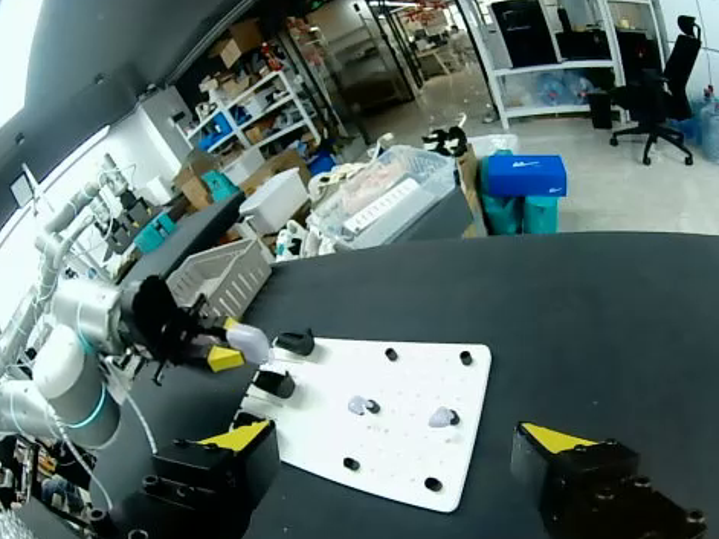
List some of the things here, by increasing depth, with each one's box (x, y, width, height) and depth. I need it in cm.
1. white pegboard: [241, 339, 251, 173]; 28.6 cm
2. white plastic basket: [168, 240, 104, 79]; 51.4 cm
3. clear plastic bin: [313, 145, 143, 104]; 84.7 cm
4. blue box: [482, 154, 84, 43]; 113.6 cm
5. teal bin: [524, 195, 35, 40]; 114.6 cm
6. teal bin: [134, 212, 42, 41]; 171.3 cm
7. cardboard box: [238, 150, 72, 45]; 274.9 cm
8. cardboard box: [174, 150, 44, 61]; 282.2 cm

